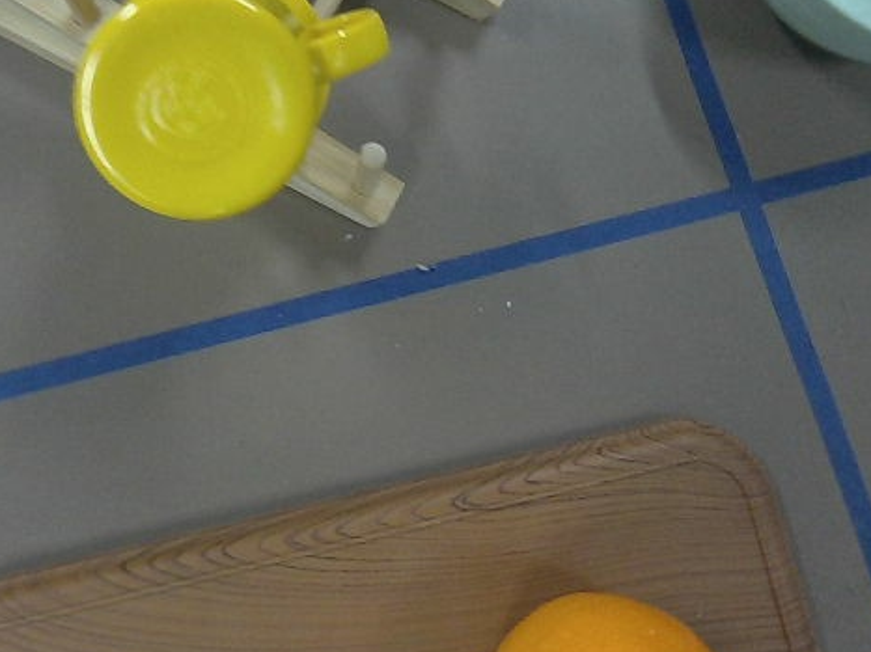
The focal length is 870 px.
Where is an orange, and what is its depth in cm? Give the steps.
Position in the image: (580, 632)
Opposite edges: (508, 633), (694, 633)
Apparent size = 694 - 508 = 186 px
True size ≈ 5.5 cm
Distance from the camera = focal length * true size / apparent size = 870 * 5.5 / 186 = 25.7 cm
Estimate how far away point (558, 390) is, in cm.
32.4
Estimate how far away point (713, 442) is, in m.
0.313
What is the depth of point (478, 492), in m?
0.301
